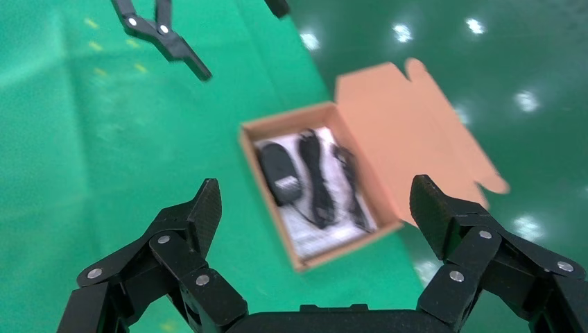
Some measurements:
Wider than 8.6 centimeters? I mean the mouse.
=> no
Report the depth value at the mouse. A rough figure will do.
=> 51 centimeters
What's the biggest dimension of the mouse? A rough figure will do.
=> 11 centimeters
